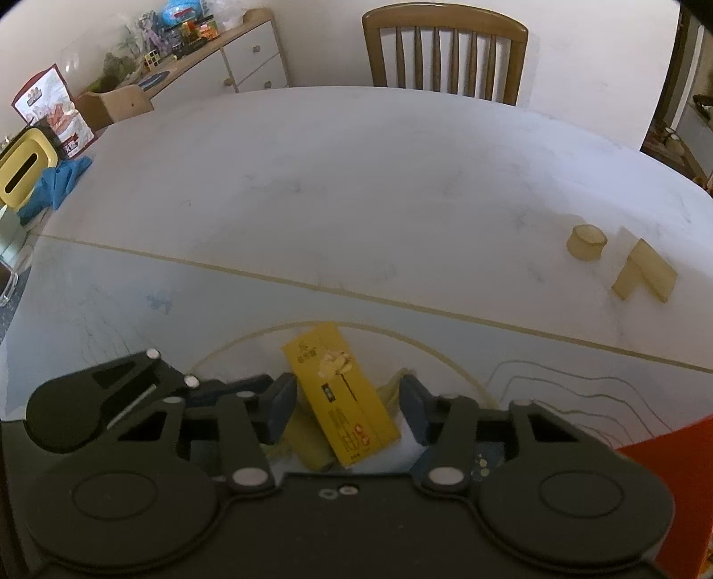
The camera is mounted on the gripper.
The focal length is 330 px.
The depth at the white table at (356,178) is 280mm.
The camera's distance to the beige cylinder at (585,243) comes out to 201mm.
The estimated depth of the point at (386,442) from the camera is 144mm.
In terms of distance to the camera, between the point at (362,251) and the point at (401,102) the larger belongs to the point at (401,102).
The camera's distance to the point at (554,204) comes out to 239mm.
